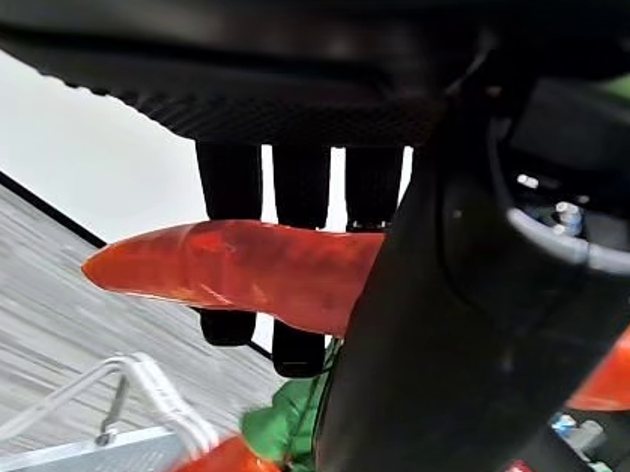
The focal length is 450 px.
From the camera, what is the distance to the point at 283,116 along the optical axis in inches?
2.92

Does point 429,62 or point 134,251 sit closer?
point 429,62

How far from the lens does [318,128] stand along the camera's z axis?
0.077 m

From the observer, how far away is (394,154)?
113mm

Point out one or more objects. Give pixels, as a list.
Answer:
- carrot (232,266)

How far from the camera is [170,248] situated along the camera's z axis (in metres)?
0.127

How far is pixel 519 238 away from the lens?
0.156 ft

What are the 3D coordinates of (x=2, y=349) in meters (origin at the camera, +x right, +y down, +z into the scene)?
(-0.772, 0.284, 1.176)

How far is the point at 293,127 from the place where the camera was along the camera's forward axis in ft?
0.257

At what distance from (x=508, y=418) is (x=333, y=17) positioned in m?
0.054

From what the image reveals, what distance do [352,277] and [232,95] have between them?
5.3 cm

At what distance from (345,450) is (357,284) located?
0.037 metres

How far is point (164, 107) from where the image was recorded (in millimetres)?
72

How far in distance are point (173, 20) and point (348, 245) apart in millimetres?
68

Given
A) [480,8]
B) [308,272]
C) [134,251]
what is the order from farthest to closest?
[134,251] > [308,272] > [480,8]

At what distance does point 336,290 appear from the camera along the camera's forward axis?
104 millimetres

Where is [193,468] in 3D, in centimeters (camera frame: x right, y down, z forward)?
(-4.5, 8.6, 16.8)

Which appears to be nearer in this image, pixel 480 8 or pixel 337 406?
pixel 480 8
